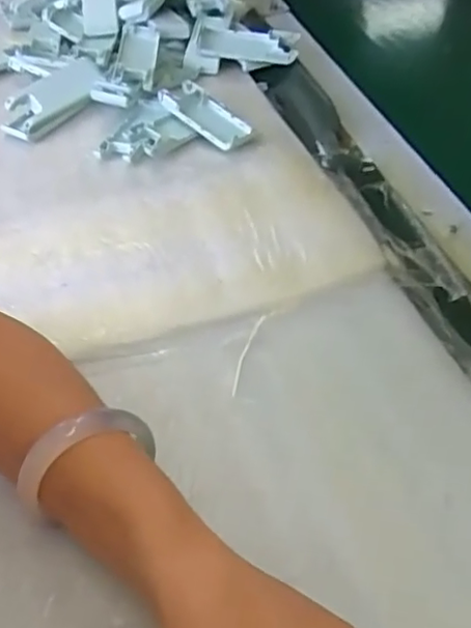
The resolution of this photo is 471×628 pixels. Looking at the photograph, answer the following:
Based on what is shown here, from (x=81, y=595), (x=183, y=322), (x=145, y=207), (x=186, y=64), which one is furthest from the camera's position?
(x=186, y=64)

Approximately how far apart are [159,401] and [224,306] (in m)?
0.088

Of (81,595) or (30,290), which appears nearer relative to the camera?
(81,595)

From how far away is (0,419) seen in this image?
298 mm

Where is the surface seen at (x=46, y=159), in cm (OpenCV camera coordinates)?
(-18.0, -14.6, 58.6)

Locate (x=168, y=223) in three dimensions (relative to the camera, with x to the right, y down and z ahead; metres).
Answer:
(-0.055, -0.070, 0.497)

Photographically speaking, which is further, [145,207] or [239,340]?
[145,207]

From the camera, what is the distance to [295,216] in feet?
1.605

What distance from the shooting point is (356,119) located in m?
0.641

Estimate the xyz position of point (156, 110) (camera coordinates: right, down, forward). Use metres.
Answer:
(-0.079, -0.194, 0.617)

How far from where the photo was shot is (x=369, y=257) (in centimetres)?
46.8

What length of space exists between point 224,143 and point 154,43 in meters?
0.180

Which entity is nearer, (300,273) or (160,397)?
(160,397)

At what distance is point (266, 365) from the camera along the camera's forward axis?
40.1cm

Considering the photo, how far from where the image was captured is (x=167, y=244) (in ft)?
1.561

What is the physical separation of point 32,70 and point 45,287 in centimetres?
32.9

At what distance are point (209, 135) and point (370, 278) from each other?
0.722 ft

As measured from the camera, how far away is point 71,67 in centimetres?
65.2

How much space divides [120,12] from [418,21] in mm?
1020

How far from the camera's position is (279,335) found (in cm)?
41.5

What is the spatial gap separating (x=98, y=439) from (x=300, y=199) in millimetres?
299

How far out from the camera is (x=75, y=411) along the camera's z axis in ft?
0.958

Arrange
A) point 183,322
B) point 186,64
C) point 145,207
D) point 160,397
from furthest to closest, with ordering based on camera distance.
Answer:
1. point 186,64
2. point 145,207
3. point 183,322
4. point 160,397
